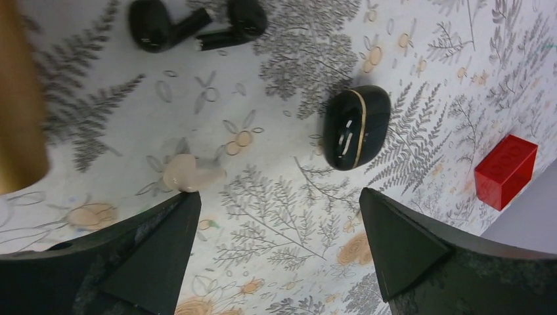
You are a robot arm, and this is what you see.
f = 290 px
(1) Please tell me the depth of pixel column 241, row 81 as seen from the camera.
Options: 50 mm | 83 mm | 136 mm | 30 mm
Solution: 136 mm
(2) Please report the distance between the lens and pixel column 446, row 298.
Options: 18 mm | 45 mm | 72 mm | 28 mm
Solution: 72 mm
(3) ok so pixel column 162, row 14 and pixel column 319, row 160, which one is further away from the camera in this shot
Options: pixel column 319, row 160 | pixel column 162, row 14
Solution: pixel column 319, row 160
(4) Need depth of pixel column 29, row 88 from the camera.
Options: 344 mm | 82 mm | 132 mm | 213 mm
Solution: 82 mm
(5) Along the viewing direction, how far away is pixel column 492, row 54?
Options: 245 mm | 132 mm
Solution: 245 mm
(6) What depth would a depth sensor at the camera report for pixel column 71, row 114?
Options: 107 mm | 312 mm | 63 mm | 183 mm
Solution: 107 mm
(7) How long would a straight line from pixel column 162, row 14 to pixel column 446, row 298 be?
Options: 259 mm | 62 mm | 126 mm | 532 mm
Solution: 126 mm
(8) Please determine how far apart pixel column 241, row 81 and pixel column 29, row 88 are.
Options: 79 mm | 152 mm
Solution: 79 mm
